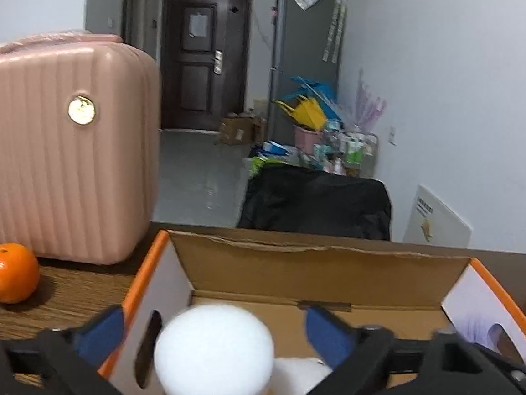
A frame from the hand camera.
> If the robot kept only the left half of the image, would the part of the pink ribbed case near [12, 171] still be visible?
yes
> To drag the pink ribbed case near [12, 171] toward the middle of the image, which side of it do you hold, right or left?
right
